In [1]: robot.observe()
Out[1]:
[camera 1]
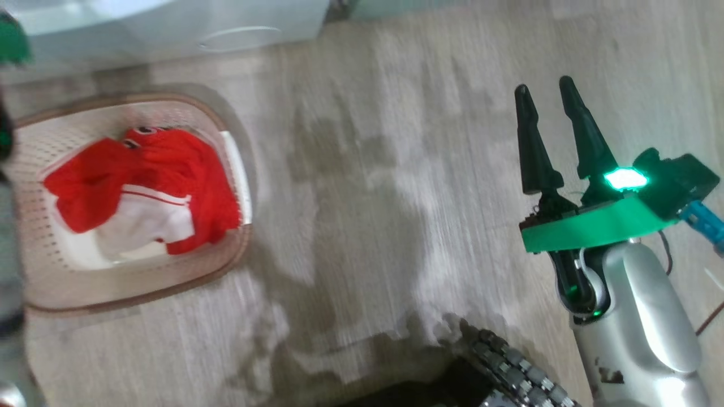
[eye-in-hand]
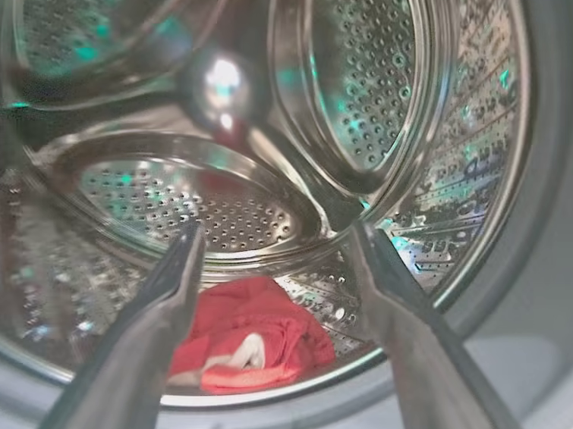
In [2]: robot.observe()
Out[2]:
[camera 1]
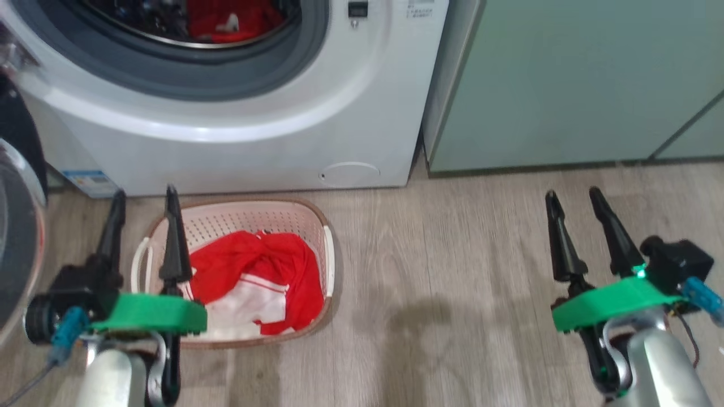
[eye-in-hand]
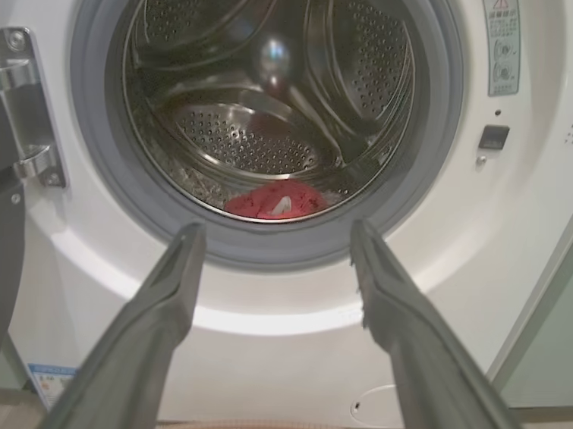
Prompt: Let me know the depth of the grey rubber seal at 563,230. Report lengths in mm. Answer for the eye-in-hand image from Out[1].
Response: 140 millimetres

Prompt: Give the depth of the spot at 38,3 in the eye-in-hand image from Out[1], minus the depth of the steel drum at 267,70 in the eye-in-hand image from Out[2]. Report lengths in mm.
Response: -324 millimetres

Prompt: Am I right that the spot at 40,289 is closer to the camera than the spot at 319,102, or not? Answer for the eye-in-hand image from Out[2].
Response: Yes

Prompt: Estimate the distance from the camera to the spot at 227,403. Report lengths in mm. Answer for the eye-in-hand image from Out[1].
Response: 230 millimetres

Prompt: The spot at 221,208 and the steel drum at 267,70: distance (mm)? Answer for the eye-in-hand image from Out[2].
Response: 330 millimetres

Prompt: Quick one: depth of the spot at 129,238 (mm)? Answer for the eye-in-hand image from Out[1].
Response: 477 millimetres

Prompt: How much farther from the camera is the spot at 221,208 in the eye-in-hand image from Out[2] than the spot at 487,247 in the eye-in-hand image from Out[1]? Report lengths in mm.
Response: 274 millimetres

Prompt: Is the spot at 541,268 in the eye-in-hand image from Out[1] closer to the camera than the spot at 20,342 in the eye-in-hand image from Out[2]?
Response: Yes

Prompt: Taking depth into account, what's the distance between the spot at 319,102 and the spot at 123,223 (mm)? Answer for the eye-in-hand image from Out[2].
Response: 437 millimetres

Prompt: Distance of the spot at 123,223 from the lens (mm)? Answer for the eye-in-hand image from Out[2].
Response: 384 millimetres

